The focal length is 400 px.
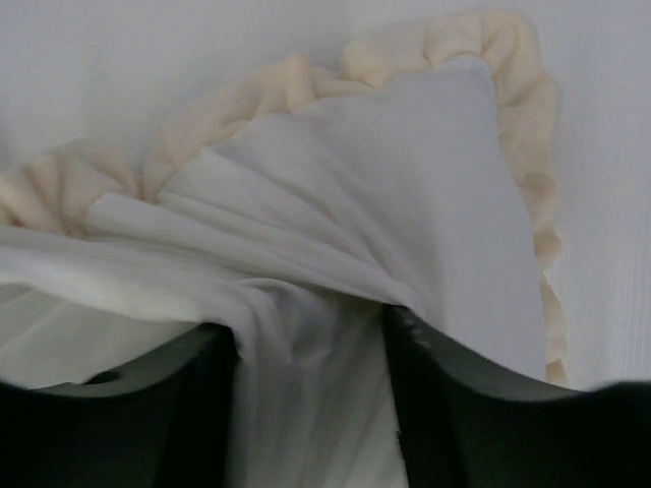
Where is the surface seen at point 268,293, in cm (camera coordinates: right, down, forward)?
(-1.8, 1.4, 12.3)

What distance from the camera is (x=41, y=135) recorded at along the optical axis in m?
0.331

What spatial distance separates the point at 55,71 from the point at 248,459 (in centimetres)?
35.2

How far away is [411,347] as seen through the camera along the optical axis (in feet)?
0.341

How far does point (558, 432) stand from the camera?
0.046 metres

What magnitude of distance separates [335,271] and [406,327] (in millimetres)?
31

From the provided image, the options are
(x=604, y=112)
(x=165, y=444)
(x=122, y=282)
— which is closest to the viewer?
(x=165, y=444)

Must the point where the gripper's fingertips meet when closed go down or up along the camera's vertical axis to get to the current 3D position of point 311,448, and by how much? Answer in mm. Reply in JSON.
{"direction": "down", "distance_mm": 46}

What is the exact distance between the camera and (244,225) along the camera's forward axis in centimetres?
14.0

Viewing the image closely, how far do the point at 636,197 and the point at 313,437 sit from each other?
0.255 metres

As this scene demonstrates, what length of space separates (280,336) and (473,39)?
0.720ft

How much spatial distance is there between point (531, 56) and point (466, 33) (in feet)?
0.146

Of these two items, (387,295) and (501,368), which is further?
(387,295)

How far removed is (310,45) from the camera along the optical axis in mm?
280

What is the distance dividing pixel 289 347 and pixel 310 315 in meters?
0.012

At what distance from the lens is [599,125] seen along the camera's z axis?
9.91 inches

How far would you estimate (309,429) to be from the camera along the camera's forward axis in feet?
0.420

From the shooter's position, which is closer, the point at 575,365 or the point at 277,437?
the point at 277,437

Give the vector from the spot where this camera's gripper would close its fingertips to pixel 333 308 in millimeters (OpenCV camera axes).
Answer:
(6, 0, -15)

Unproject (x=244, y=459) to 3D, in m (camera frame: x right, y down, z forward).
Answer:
(-0.024, 0.062, 0.116)

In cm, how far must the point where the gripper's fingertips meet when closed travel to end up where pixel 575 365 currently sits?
21.9

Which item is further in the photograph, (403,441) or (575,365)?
(575,365)

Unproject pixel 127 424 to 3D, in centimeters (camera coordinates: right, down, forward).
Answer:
(-2.8, 2.5, 5.6)

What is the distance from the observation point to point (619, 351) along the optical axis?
26.2 cm

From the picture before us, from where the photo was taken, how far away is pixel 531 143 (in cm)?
23.8

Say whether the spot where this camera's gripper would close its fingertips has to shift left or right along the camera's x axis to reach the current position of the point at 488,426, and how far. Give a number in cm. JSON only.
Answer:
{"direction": "right", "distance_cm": 2.8}

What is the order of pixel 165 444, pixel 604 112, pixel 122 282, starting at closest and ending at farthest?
pixel 165 444, pixel 122 282, pixel 604 112
